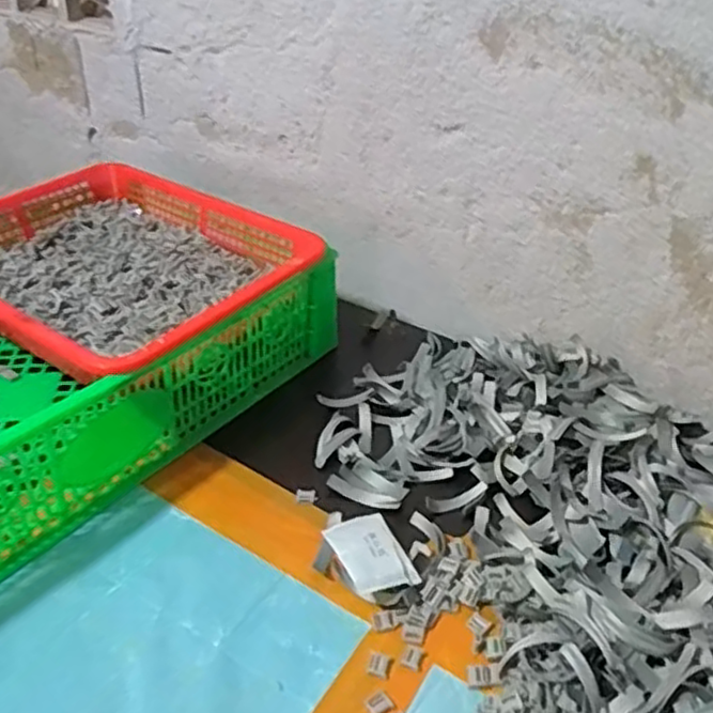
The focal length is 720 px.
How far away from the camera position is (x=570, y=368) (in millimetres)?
575

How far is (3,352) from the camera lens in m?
0.63

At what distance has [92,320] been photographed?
2.040 feet

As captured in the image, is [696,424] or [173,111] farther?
[173,111]

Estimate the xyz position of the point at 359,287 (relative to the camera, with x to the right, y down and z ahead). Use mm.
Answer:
(4, -72, 735)

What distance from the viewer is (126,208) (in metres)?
0.72

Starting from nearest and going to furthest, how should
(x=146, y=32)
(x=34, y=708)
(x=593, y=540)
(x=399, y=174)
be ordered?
(x=34, y=708) → (x=593, y=540) → (x=399, y=174) → (x=146, y=32)

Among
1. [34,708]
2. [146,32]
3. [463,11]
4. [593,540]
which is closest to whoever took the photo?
[34,708]

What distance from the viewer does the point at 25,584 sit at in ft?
1.50

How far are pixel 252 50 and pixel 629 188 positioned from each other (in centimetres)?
38.0

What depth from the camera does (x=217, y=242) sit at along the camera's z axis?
0.67 metres

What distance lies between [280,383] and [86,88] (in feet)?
1.49

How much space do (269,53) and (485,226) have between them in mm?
266

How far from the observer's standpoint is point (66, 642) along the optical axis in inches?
16.66

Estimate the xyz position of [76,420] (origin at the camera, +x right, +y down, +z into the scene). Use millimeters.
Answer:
(-176, 40, 467)

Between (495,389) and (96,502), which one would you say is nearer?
(96,502)

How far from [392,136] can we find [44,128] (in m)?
0.51

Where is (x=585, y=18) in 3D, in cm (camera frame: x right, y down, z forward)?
(16.6, -24.6, 49.8)

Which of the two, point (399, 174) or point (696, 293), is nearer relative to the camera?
point (696, 293)

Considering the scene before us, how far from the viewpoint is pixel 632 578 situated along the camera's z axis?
45.1cm

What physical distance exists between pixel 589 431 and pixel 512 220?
19.4 centimetres

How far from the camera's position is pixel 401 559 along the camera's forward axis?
1.495 feet

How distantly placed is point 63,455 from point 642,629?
362 millimetres
